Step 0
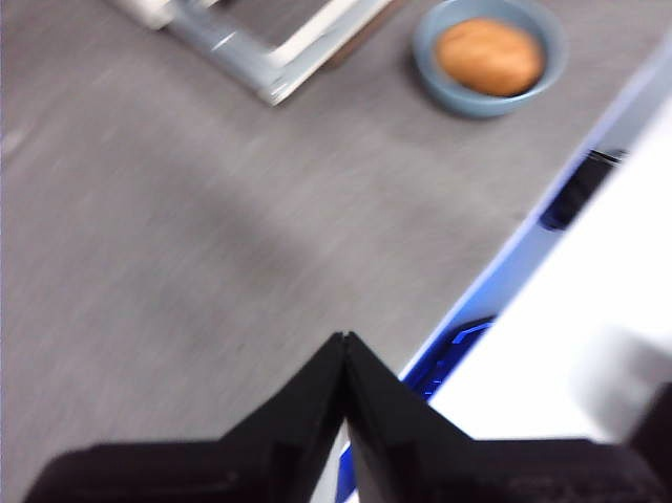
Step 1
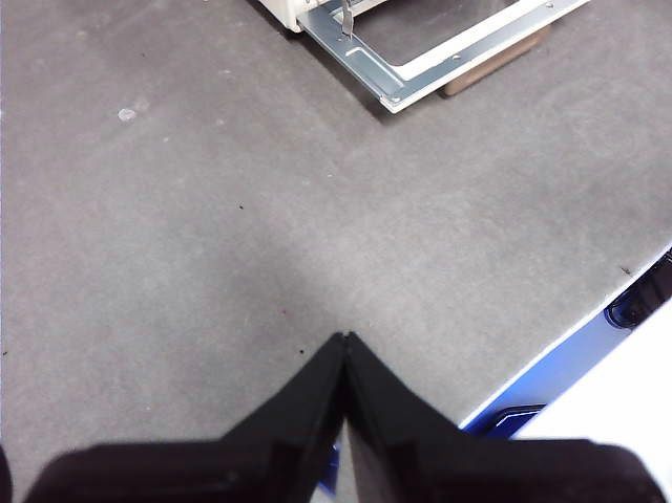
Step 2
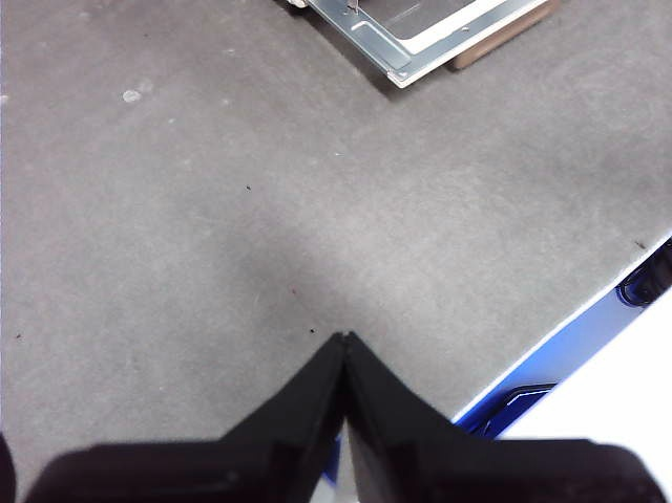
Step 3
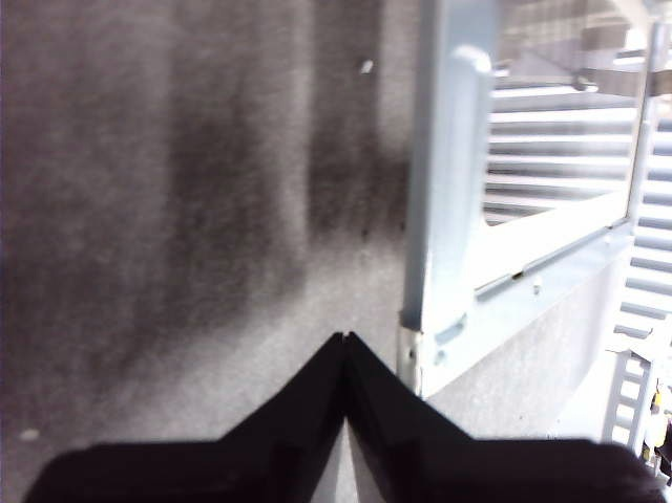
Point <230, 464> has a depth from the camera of 5.4 cm.
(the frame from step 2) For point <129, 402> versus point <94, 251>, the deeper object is point <94, 251>.
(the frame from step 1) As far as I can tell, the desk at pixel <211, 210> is 43.0 cm from the camera.
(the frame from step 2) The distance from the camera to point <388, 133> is 44.3 cm.
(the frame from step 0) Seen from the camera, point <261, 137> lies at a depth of 46.0 cm.
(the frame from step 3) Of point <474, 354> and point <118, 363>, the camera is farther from point <474, 354>.
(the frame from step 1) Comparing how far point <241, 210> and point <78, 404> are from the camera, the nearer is point <78, 404>.
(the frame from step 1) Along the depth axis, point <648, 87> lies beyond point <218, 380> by 11.6 cm.
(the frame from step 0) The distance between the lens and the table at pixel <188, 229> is 43.1 cm.
